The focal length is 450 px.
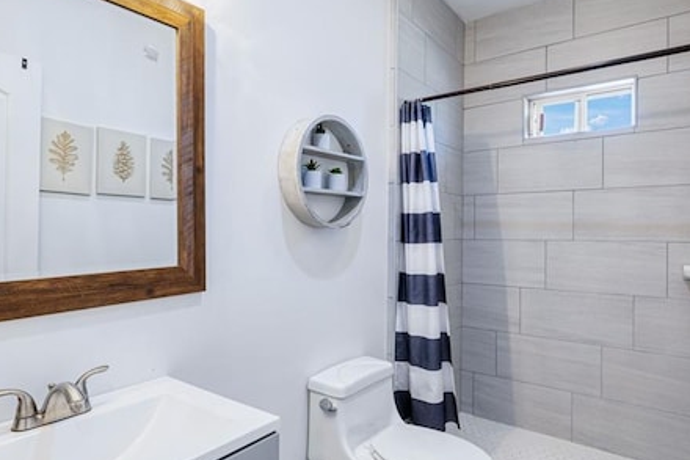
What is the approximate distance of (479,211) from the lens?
9.48 feet

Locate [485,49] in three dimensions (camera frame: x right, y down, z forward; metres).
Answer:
(0.92, -1.17, 2.94)

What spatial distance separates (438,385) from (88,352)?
1494 millimetres

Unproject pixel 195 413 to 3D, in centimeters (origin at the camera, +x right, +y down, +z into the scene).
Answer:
(-38, 47, 117)

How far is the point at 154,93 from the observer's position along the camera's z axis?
137cm

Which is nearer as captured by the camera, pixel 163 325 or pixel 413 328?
pixel 163 325

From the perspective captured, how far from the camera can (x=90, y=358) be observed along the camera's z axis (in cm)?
121

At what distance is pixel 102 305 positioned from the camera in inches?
48.3

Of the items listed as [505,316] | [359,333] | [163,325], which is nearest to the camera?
[163,325]

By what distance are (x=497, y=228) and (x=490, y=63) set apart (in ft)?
3.51

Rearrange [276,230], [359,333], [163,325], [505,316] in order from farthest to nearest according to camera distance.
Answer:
[505,316] → [359,333] → [276,230] → [163,325]

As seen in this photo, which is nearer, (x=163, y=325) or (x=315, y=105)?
(x=163, y=325)

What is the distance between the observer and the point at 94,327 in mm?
1222

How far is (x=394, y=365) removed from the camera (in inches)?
88.6

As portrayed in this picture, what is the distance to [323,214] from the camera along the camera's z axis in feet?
6.31

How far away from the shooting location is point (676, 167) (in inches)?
90.1

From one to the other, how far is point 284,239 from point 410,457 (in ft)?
3.07

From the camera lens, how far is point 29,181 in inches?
44.2

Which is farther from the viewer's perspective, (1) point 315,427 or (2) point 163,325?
(1) point 315,427

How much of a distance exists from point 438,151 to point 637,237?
1175 millimetres

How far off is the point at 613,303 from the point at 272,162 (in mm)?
2028

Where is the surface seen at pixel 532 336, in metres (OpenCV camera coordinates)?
(1.14, 0.65, 2.70)

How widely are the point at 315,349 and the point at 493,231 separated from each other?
1508mm
